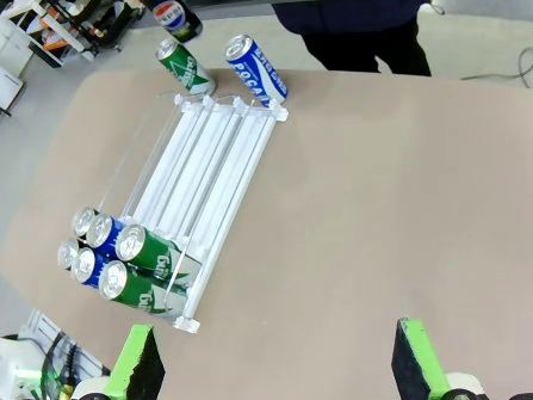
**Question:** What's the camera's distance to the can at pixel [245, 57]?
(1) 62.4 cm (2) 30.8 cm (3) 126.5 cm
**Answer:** (1)

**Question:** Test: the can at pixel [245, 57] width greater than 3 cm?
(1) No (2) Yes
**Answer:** (2)

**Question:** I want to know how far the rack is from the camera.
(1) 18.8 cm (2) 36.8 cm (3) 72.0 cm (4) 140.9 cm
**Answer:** (3)

